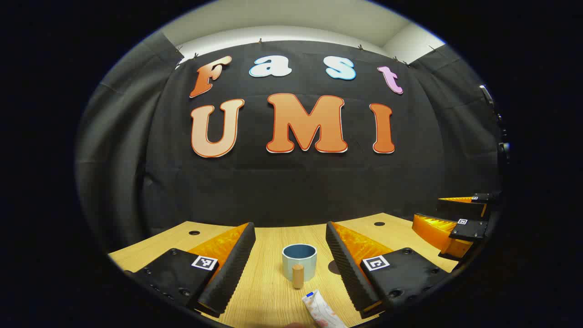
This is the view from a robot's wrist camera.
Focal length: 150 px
The point at (x=243, y=188) appears at a camera distance of sixty-seven centimetres.
From the viewpoint of this photo, the point at (x=211, y=132) is sixty-six centimetres away.
The point at (x=369, y=89) has a depth from the camera of seventy centimetres.
From where the picture was taken, the point at (x=412, y=184) is about seventy centimetres away.
